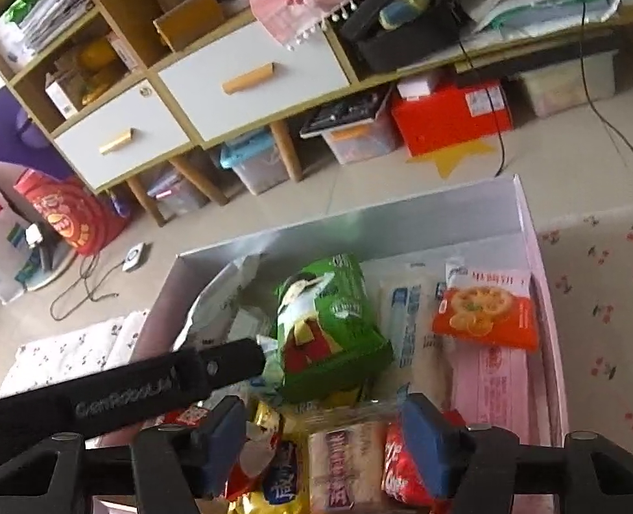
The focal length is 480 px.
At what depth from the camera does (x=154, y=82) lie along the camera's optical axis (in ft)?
3.101

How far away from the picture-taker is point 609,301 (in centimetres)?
22.2

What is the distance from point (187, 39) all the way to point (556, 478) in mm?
986

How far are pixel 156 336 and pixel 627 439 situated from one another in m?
0.286

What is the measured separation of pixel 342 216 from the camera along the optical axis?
30.3 cm

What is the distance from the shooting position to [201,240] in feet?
3.770

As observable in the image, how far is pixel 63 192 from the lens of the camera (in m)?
1.292

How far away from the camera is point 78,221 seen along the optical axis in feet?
4.429

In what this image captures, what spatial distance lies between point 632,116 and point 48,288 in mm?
1700

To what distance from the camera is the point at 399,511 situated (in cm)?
17.0

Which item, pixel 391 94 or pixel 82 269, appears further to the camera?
pixel 82 269

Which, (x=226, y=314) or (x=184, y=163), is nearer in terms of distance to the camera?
(x=226, y=314)

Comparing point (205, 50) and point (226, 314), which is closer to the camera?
point (226, 314)

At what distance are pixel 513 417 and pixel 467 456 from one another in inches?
4.54

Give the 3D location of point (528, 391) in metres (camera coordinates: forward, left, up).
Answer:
(0.187, -0.090, -0.057)

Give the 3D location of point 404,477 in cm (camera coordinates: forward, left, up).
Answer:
(16.1, -3.2, -7.9)

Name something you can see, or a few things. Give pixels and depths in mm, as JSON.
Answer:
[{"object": "brown biscuit packet", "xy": [344, 467], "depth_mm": 190}]

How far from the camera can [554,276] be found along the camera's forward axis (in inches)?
9.87
